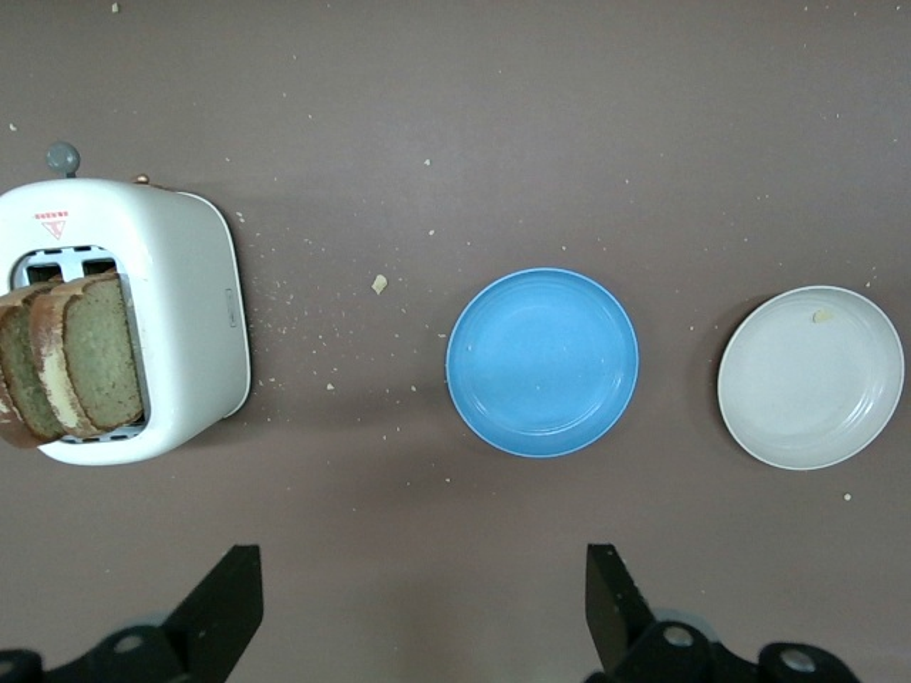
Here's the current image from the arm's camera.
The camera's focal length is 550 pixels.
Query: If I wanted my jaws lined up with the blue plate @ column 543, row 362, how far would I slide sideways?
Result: Right 97 mm
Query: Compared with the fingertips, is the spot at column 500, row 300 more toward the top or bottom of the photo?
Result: Top
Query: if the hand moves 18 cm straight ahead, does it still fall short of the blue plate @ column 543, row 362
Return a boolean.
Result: True
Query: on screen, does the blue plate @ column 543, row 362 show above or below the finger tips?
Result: Above
